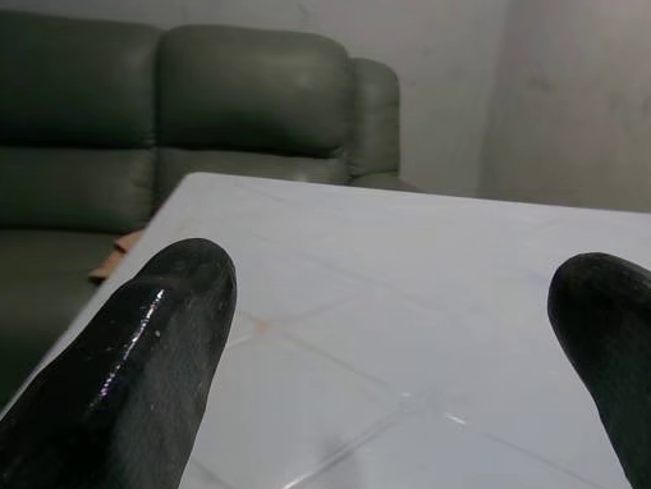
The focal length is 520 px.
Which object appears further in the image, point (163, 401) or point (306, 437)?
point (306, 437)

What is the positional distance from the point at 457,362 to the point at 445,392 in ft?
0.117

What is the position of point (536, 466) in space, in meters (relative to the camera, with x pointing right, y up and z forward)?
(0.106, -0.112, 0.256)

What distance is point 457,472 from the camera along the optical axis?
24.8 centimetres

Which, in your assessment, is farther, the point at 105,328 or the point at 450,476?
the point at 450,476

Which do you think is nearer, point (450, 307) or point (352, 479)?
point (352, 479)

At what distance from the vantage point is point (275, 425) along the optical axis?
0.269 m

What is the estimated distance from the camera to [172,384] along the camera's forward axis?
0.074m

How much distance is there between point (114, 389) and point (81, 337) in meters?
0.011

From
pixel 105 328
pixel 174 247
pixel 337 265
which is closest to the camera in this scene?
pixel 105 328

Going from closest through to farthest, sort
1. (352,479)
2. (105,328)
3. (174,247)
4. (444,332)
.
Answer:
(105,328) → (174,247) → (352,479) → (444,332)

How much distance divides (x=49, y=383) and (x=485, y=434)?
0.258 metres

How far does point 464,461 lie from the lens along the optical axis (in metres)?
0.256

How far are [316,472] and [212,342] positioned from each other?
0.577ft

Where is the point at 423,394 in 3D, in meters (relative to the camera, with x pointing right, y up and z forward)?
(0.058, -0.088, 0.303)

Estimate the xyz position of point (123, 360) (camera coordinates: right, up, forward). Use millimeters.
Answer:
(-24, -14, 65)

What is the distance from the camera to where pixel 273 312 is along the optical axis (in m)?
0.377

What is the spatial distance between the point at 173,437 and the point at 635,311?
2.77 inches

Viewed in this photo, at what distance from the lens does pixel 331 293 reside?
418mm

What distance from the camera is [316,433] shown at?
0.266 meters

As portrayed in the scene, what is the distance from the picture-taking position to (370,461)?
252 millimetres

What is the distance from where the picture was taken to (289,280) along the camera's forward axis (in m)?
0.430

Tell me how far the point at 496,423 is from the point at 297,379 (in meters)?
0.116
